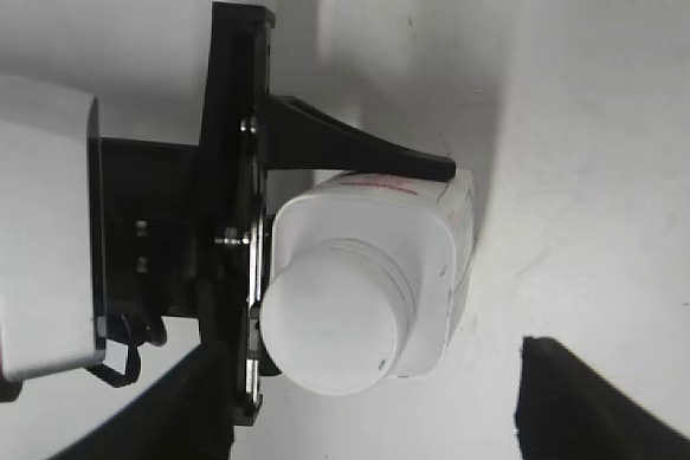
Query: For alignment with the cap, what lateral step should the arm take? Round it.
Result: Close to 1cm to the left.
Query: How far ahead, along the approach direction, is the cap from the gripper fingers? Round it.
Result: About 4cm along the axis.
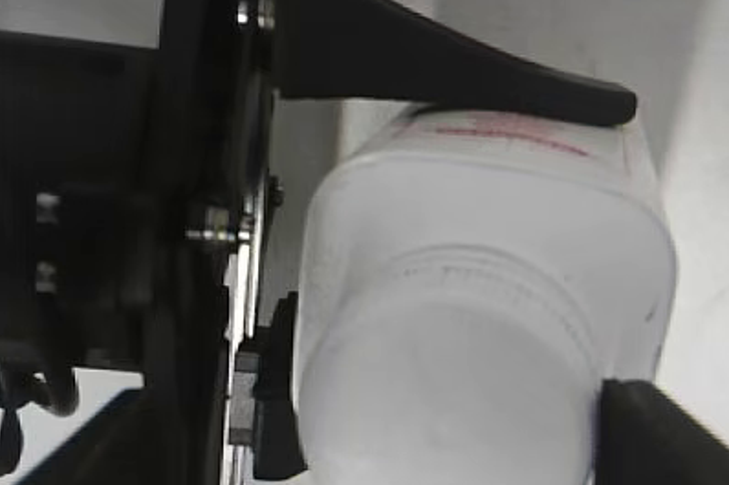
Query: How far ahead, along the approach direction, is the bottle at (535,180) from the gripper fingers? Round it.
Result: About 3cm along the axis.
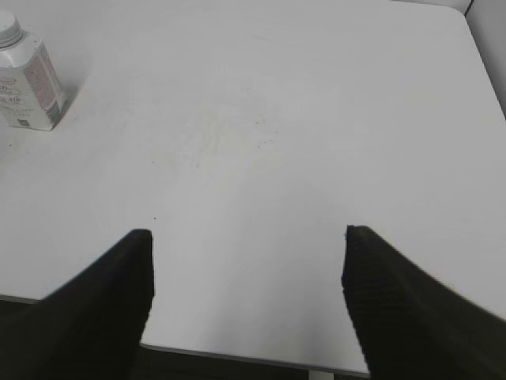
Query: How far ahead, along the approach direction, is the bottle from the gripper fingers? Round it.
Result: About 28cm along the axis.
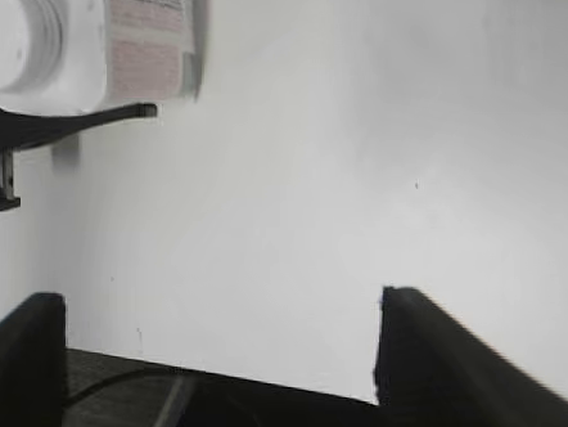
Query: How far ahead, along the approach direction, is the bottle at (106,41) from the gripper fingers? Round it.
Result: About 15cm along the axis.
